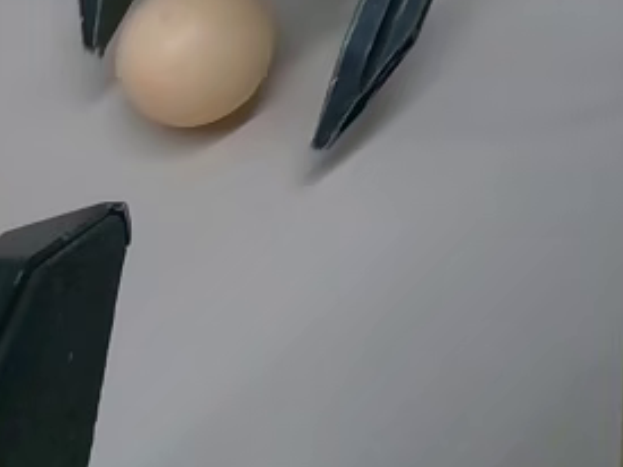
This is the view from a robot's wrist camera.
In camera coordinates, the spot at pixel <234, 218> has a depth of 23.0 cm.
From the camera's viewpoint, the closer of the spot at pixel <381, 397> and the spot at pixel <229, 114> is the spot at pixel <381, 397>.
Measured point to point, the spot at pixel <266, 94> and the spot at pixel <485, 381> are 10.5 cm apart.
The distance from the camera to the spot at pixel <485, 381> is 20.5 cm.
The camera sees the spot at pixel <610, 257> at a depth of 22.6 cm.
